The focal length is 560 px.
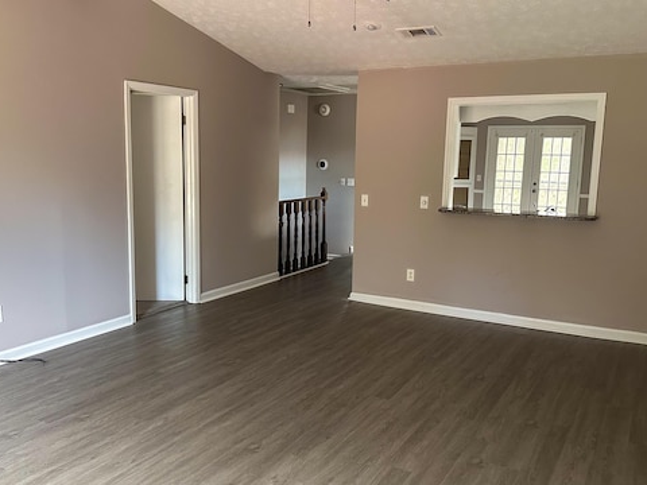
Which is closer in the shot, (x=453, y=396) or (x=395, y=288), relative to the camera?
(x=453, y=396)

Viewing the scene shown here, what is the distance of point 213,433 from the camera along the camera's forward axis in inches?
115

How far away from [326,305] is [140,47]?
288 cm

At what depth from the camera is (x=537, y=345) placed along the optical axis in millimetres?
4445

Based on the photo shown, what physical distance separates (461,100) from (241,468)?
12.3 ft

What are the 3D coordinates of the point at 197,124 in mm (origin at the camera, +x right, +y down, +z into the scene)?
(-1177, -1102, 5221)

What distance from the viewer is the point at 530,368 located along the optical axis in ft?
12.9

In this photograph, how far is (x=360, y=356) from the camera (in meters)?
4.12

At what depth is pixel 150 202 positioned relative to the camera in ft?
17.9

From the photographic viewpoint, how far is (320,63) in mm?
5547

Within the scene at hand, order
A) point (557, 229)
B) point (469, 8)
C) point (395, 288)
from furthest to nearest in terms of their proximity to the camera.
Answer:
point (395, 288) → point (557, 229) → point (469, 8)

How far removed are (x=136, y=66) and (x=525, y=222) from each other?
11.6 feet

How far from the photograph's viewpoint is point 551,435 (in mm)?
2938

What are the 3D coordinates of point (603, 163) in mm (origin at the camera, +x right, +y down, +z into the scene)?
(2253, -635, 4485)

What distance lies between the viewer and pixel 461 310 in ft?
17.3

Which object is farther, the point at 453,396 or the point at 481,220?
the point at 481,220

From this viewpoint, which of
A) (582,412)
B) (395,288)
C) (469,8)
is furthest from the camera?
(395,288)

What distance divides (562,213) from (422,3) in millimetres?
2241

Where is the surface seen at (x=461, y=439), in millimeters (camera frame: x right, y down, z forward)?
(716, 1023, 2889)

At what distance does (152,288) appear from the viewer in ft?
18.4

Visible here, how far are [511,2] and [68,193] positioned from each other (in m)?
3.39

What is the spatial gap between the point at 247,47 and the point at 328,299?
2.63 metres

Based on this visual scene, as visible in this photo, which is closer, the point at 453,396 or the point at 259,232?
the point at 453,396
